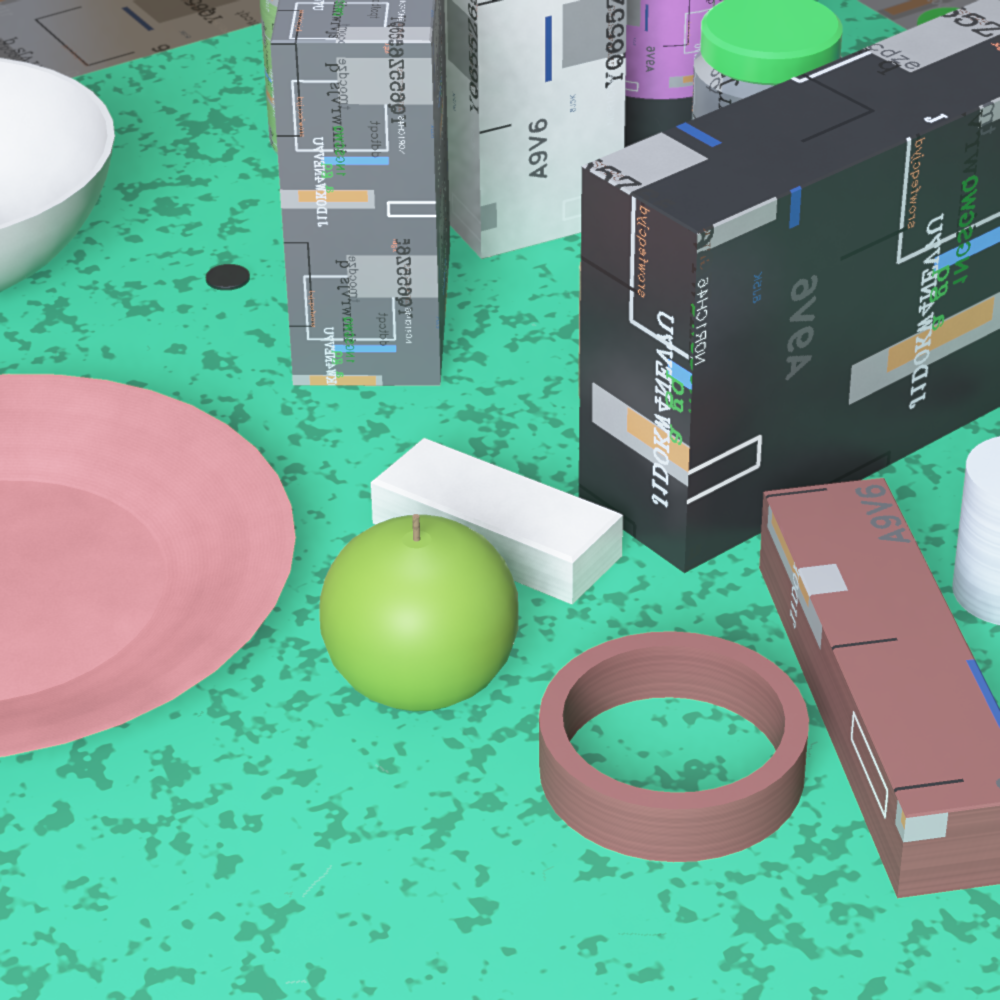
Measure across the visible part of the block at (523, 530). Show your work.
True size ≈ 9.6 cm
Opposite edges: (379, 475), (611, 565)
Size in pixels = √((611 − 379)² + (565 − 475)²) = 249 px
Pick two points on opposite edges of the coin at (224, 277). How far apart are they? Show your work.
True size ≈ 1.9 cm
Opposite edges: (205, 277), (249, 277)
Size in pixels = 249 − 205 = 44 px
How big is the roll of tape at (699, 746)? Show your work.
True size ≈ 9.0 cm
Opposite edges: (539, 746), (806, 746)
Size in pixels = 806 − 539 = 267 px
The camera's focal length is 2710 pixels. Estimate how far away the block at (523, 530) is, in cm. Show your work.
Depth = focal length × true size ÷ size in pixels = 2710 × 9.6 ÷ 249 = 104.5 cm
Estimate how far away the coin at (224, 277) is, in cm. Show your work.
Depth = focal length × true size ÷ size in pixels = 2710 × 1.9 ÷ 44 = 117.0 cm
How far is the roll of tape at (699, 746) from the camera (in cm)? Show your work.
Depth = focal length × true size ÷ size in pixels = 2710 × 9.0 ÷ 267 = 91.3 cm
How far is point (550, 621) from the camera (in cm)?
100.8
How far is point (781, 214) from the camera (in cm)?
96.5
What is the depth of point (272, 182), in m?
1.271
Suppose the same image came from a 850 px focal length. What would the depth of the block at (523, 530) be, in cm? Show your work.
Depth = focal length × true size ÷ size in pixels = 850 × 9.6 ÷ 249 = 32.8 cm
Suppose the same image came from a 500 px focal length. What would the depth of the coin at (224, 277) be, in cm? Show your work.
Depth = focal length × true size ÷ size in pixels = 500 × 1.9 ÷ 44 = 21.6 cm
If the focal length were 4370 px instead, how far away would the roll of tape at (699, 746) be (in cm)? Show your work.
Depth = focal length × true size ÷ size in pixels = 4370 × 9.0 ÷ 267 = 147.3 cm
